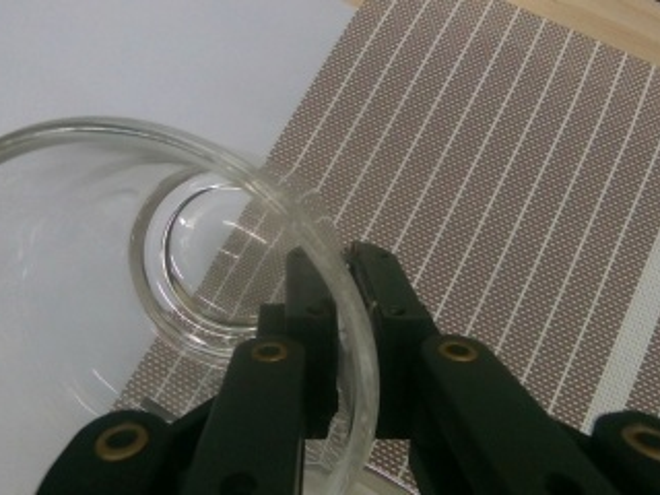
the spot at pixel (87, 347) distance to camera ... 14.5 cm
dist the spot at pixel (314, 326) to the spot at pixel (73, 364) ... 10.7 cm
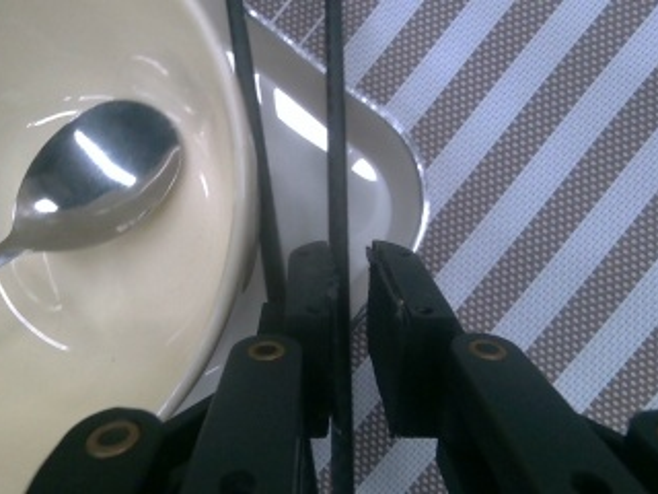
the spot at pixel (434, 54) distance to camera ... 14.1 cm
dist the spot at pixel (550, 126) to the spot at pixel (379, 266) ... 8.2 cm
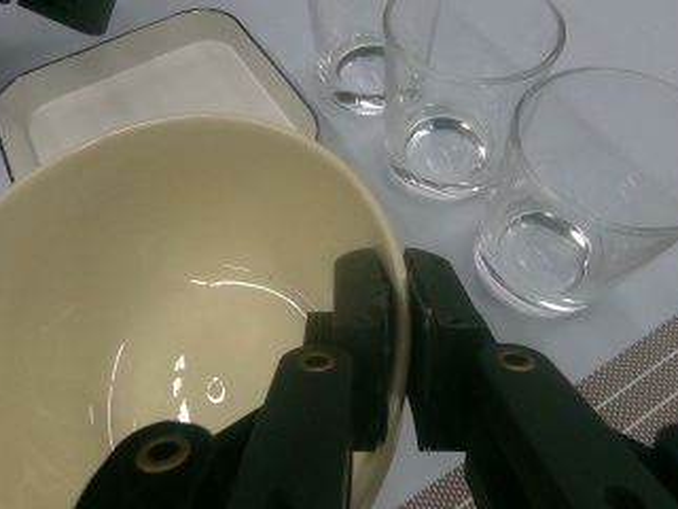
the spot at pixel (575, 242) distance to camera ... 15.6 cm
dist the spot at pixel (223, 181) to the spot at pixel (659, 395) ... 19.9 cm
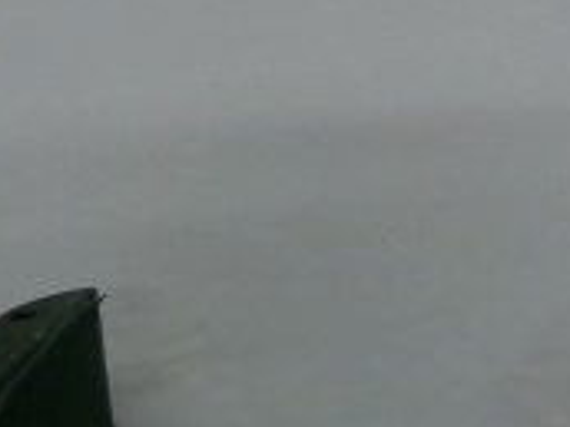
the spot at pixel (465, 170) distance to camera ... 11.0 cm
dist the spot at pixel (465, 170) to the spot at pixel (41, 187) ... 6.9 cm
